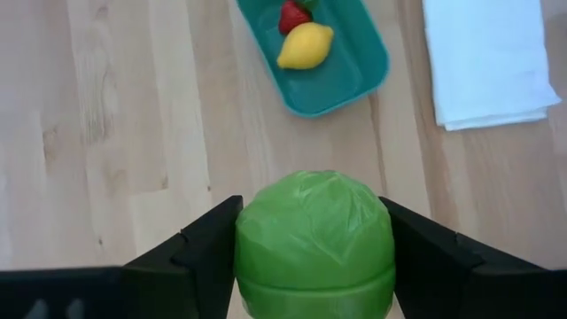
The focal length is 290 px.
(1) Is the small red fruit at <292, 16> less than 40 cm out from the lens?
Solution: yes
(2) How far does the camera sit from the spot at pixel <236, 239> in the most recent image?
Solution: 8.5 cm
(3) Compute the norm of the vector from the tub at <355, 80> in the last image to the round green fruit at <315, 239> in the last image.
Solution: 27.0 cm
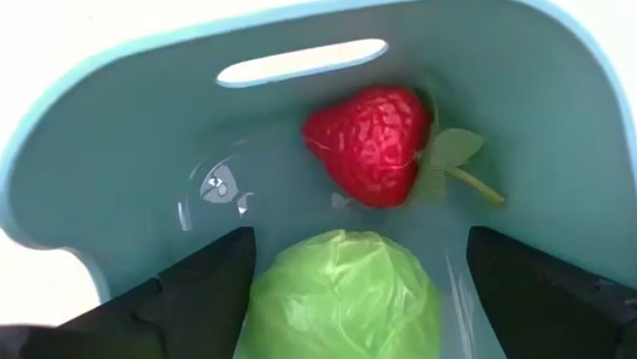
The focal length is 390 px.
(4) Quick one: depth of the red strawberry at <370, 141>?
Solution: 9.7 cm
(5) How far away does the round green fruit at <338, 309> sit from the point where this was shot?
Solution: 8.4 cm
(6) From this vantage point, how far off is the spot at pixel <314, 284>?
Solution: 8.6 cm
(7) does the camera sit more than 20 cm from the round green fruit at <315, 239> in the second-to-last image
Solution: no
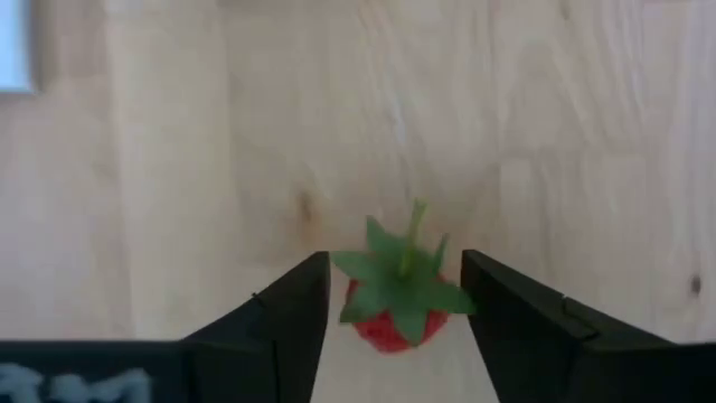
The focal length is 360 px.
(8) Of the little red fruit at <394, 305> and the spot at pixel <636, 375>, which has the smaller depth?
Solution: the spot at pixel <636, 375>
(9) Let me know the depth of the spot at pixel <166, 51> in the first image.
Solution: 32.7 cm
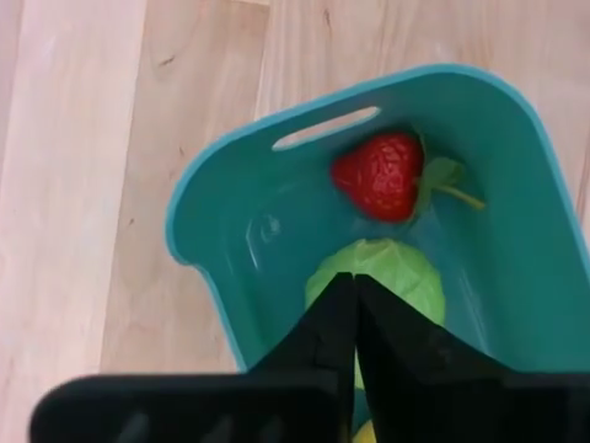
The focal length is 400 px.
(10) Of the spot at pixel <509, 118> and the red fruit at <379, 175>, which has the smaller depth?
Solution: the spot at pixel <509, 118>
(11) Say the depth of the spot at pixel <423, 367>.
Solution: 5.9 cm
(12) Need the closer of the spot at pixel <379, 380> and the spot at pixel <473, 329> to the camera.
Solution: the spot at pixel <379, 380>
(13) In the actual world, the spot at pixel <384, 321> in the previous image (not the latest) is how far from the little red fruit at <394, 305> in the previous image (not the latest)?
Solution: 0.7 cm
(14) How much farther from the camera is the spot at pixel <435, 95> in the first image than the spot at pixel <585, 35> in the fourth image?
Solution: 14.1 cm
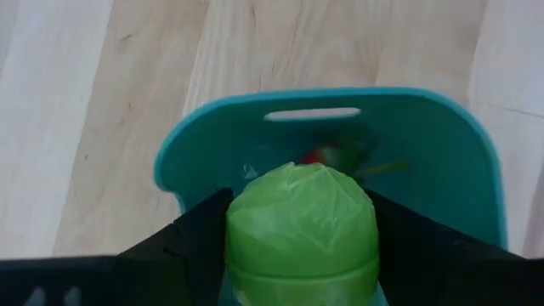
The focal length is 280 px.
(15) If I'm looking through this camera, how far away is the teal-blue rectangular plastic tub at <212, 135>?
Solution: 9.9 cm
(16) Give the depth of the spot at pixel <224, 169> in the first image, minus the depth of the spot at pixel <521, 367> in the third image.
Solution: 24.5 cm
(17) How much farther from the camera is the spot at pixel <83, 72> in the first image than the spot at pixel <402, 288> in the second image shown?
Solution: 24.0 cm
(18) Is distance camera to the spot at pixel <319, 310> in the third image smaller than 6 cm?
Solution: no
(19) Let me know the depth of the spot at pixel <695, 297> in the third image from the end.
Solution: 12.0 cm
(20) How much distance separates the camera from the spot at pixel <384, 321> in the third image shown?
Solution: 10.6 cm
